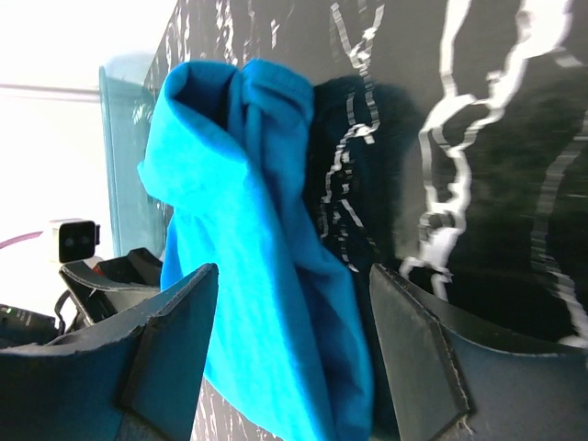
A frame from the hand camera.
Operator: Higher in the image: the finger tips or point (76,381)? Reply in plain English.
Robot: In the image, the finger tips appear higher than point (76,381).
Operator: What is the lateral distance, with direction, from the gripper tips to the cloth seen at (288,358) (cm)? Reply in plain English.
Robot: Just about 0.2 cm to the left.
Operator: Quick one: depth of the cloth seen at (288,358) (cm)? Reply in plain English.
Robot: Its depth is about 15.2 cm.
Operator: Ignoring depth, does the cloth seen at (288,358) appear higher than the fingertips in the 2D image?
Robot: No.
